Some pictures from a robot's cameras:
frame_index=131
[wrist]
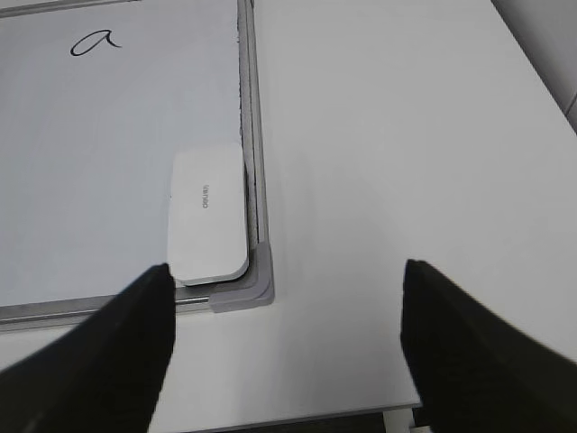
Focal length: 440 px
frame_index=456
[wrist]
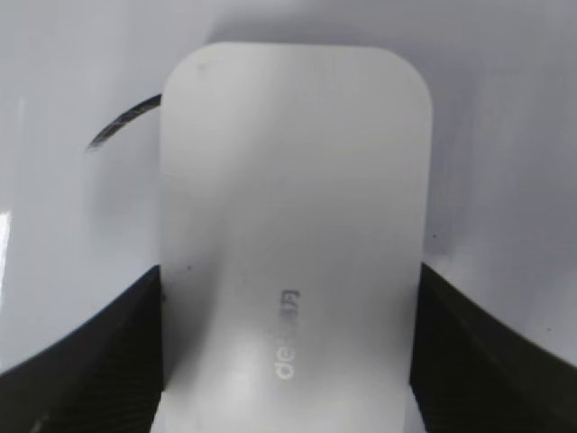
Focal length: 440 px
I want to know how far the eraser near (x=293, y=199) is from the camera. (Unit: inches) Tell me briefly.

Looks like 4.0 inches.

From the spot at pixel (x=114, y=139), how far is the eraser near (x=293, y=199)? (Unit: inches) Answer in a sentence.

That's roughly 2.8 inches.

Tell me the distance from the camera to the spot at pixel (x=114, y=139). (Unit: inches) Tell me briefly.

5.6 inches.

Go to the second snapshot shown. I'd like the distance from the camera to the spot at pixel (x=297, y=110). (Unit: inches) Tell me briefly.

Maybe 3.9 inches.

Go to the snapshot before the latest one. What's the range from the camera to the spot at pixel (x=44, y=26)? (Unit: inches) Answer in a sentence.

The spot at pixel (x=44, y=26) sits about 23.0 inches away.

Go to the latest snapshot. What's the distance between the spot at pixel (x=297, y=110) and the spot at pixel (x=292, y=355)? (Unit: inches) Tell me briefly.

Looks like 2.3 inches.

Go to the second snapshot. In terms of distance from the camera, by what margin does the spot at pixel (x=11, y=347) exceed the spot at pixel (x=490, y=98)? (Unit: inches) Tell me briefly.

Approximately 1.0 inches.

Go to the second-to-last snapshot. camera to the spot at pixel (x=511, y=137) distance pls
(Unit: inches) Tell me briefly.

About 16.6 inches from the camera.

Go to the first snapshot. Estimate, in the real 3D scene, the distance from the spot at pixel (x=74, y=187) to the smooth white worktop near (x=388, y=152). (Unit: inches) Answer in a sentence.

They're about 11.9 inches apart.

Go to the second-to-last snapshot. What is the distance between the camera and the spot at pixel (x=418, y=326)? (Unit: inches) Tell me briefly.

About 4.2 inches.

